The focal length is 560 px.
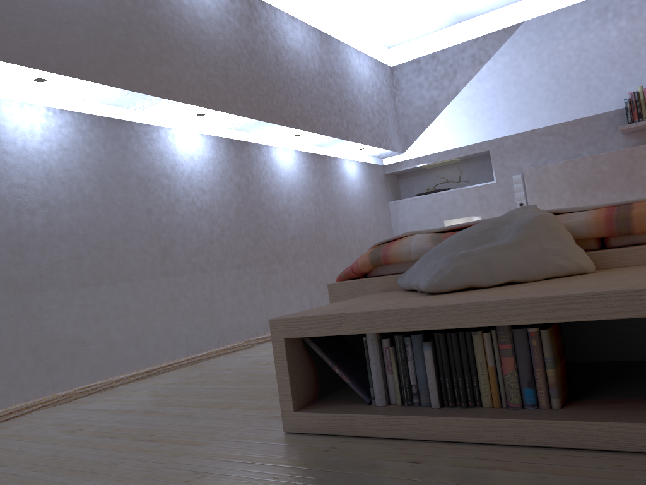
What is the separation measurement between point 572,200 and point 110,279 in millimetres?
3465

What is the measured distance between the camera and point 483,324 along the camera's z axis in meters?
1.19

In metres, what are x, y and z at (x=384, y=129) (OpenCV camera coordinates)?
(0.55, -1.00, 4.97)

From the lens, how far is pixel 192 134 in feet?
10.7

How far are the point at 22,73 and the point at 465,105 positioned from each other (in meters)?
3.65

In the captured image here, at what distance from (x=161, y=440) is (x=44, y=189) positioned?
1401mm

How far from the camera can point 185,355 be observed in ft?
9.83

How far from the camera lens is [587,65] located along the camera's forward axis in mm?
4380

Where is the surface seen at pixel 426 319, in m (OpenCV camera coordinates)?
(0.23, 0.17, 1.26)

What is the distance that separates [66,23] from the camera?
2.41 meters

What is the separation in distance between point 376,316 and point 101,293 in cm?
174

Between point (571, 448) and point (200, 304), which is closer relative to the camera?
point (571, 448)

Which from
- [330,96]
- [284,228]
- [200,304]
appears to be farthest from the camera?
[330,96]

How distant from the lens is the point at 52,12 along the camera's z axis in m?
2.36

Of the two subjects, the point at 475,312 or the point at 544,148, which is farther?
the point at 544,148

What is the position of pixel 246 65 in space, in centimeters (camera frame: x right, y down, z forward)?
(-47, -108, 342)

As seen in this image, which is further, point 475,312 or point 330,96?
point 330,96

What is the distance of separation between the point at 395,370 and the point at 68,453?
0.97m

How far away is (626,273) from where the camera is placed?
1.39m

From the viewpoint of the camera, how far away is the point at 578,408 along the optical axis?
118 centimetres

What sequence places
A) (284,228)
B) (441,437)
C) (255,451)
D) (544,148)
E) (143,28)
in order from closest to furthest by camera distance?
(441,437)
(255,451)
(143,28)
(284,228)
(544,148)

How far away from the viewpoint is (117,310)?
268cm

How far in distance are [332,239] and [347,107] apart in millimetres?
1062
